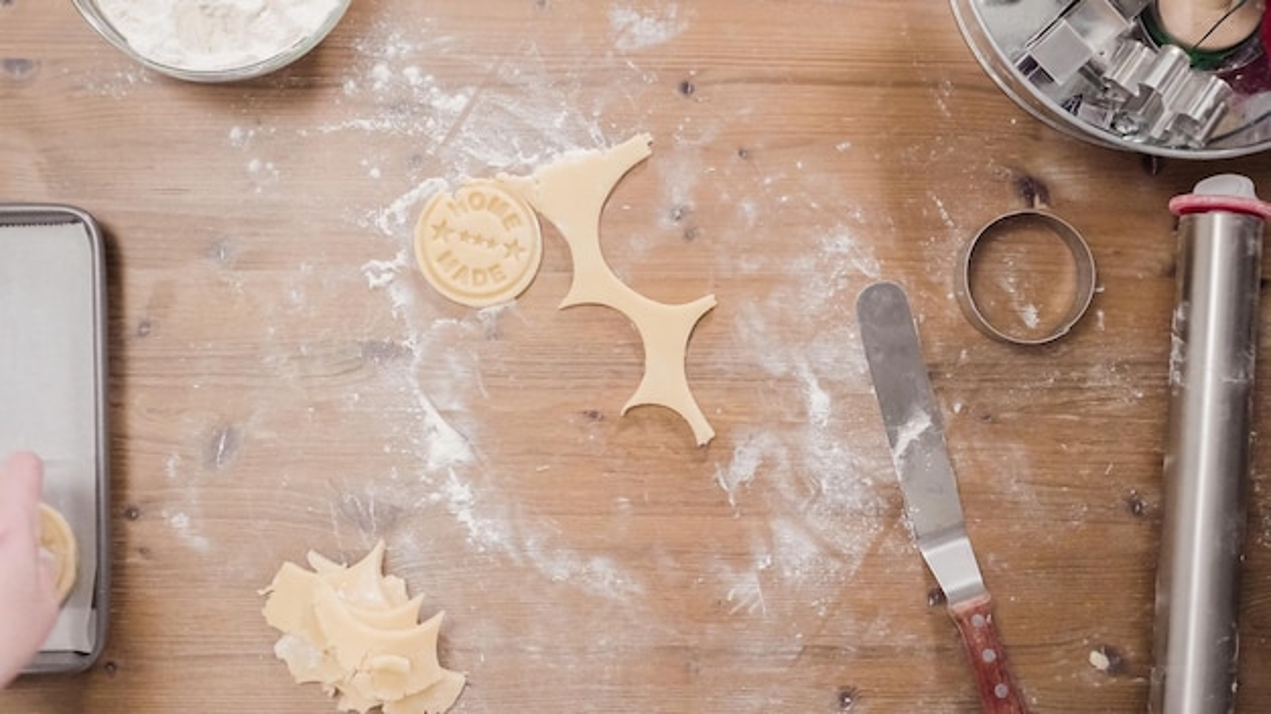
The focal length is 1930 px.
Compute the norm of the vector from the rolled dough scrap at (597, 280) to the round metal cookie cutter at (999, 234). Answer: ~21.3 centimetres
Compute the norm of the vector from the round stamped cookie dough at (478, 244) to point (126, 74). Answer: ~19.9 centimetres
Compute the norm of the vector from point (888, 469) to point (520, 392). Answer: ~19.5 centimetres
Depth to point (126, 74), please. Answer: ~98.3 centimetres
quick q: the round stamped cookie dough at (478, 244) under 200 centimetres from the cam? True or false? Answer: true
